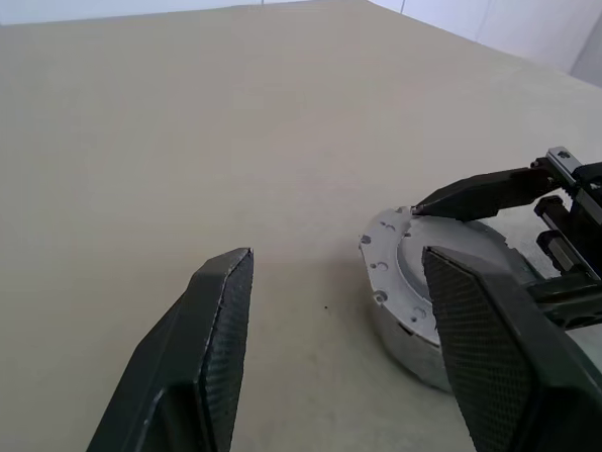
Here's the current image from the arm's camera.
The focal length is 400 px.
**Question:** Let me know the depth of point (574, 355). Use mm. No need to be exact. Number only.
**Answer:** 62

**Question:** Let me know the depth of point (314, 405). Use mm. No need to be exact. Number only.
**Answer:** 174

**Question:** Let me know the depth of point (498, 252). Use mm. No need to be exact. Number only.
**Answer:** 208

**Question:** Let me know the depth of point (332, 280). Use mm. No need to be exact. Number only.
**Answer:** 229

